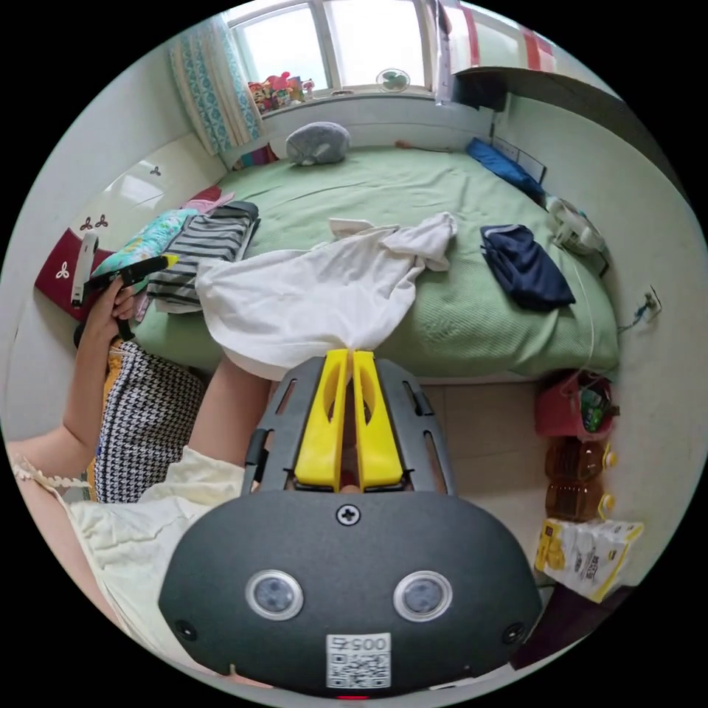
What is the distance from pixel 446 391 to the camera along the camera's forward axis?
0.84 meters

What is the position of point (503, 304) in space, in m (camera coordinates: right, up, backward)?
(0.353, 0.124, -0.410)

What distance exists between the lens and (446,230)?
0.44m

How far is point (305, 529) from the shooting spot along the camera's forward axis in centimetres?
4.1

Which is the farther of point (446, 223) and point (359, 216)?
point (359, 216)

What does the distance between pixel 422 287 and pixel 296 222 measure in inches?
20.38

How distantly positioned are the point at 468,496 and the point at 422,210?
1.08 m

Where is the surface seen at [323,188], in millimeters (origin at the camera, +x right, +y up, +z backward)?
(-145, 756, -738)

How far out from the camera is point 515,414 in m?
0.75

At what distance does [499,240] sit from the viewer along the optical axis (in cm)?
42.6

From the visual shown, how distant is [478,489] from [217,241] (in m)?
1.28

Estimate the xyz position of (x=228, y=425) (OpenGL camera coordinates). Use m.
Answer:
(-0.237, -0.127, -0.328)

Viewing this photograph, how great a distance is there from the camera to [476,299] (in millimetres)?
425

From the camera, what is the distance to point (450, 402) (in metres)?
0.82

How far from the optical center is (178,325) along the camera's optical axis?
1.711 ft

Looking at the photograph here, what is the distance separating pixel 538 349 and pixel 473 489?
628mm

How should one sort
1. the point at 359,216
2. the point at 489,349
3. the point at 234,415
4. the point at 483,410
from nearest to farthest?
the point at 234,415 → the point at 489,349 → the point at 359,216 → the point at 483,410

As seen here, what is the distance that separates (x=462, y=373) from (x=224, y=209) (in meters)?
0.86

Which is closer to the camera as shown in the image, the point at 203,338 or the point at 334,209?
the point at 203,338

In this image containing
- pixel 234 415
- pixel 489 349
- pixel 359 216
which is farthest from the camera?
pixel 359 216

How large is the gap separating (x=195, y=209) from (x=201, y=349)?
91.5 cm

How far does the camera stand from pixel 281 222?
642 mm
